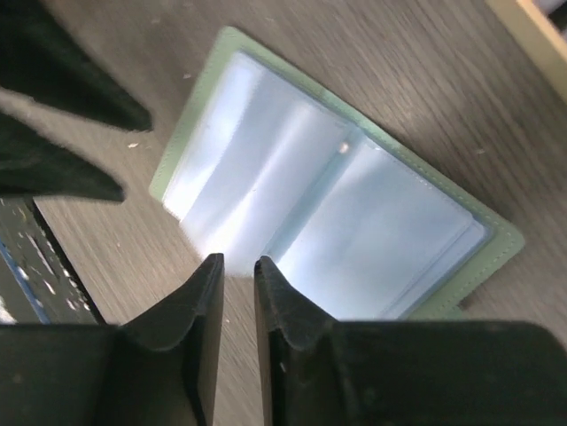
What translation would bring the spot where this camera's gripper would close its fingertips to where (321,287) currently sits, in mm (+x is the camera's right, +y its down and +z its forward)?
(37, 17, 48)

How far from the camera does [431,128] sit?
167 mm

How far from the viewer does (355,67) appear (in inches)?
6.78

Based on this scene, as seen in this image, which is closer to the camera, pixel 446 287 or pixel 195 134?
pixel 446 287

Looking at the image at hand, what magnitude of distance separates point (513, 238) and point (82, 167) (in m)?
0.175

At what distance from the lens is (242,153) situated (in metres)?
0.191

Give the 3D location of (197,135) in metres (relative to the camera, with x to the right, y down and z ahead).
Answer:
(-0.047, -0.042, 0.206)

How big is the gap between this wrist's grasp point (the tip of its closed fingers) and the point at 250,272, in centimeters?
6.9

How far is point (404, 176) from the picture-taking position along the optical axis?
160 millimetres

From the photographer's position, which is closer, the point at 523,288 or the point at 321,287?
the point at 523,288

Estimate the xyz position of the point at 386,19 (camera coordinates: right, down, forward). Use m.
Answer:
(0.042, -0.080, 0.163)

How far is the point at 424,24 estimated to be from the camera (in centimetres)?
15.9

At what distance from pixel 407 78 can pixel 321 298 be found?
110mm

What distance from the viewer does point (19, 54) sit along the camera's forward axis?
0.144m

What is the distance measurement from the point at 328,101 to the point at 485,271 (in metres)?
0.101

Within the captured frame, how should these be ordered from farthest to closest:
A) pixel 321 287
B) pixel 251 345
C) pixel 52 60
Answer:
pixel 251 345, pixel 321 287, pixel 52 60

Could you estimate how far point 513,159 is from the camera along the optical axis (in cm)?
16.0

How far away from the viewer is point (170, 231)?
23.4cm

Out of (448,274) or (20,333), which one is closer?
(20,333)

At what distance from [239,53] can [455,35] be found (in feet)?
0.310

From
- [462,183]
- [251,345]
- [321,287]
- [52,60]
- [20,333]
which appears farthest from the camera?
[251,345]

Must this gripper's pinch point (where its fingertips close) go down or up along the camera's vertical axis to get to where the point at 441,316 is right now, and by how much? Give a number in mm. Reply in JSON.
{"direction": "down", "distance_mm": 28}

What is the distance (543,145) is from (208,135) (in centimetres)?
14.5

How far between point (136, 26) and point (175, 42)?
28 mm

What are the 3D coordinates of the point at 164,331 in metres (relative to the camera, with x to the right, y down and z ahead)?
(-0.023, 0.023, 0.073)

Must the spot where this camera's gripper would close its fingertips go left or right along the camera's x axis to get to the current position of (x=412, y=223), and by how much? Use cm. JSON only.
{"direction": "right", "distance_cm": 7.0}

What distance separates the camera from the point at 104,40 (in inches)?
8.57
